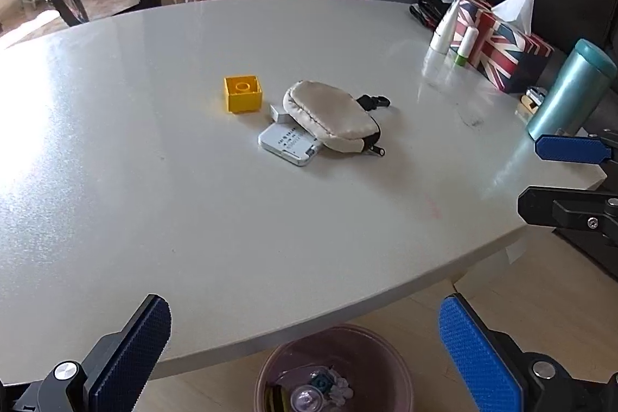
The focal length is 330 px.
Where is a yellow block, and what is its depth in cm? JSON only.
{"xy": [241, 93], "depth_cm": 29.1}
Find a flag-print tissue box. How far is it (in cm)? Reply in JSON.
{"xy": [497, 43], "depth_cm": 41.0}
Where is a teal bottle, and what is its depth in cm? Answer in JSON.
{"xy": [569, 89], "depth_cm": 29.4}
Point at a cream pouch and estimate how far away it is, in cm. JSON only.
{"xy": [334, 115], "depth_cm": 27.8}
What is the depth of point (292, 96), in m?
0.275
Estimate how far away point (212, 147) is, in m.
0.271
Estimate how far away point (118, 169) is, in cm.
24.3
